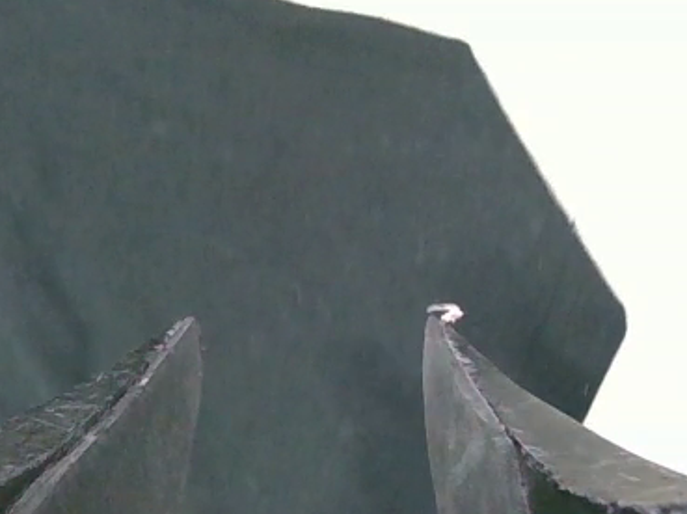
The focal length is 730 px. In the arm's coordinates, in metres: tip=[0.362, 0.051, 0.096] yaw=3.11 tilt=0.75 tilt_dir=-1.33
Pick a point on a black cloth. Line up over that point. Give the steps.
Black cloth: at (19, 144)
Going straight down, the gripper lands at: (385, 266)
Error right in the image ≈ -0.129 m
Error up in the image ≈ 0.037 m
Image right, in the arm's axes = (cos(yaw), sin(yaw)) = (cos(3.11), sin(3.11)) = (-1.000, 0.032)
Image up, in the arm's axes = (-sin(yaw), cos(yaw)) = (-0.032, -1.000)
Move = error right * image right + error up * image up = -0.129 * (-1.000, 0.032) + 0.037 * (-0.032, -1.000) = (0.128, -0.041) m
New position = tip + move = (0.362, 0.051) + (0.128, -0.041) = (0.490, 0.010) m
Distance to move = sqrt(0.128^2 + (-0.041)^2) = 0.134 m
Lined up already (within 0.02 m)? 0.134 >= 0.02, so no
